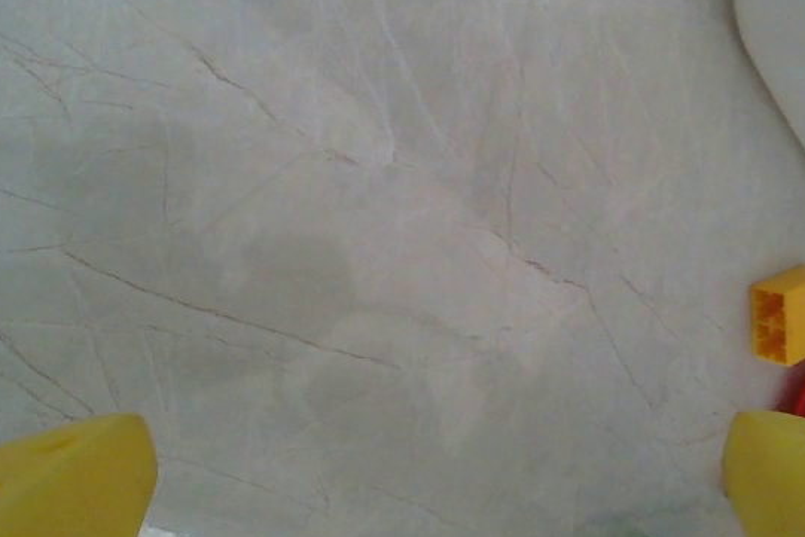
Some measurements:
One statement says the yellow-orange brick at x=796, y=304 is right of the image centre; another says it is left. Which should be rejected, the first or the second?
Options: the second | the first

the second

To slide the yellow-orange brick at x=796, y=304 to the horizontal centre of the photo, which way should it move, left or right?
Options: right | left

left

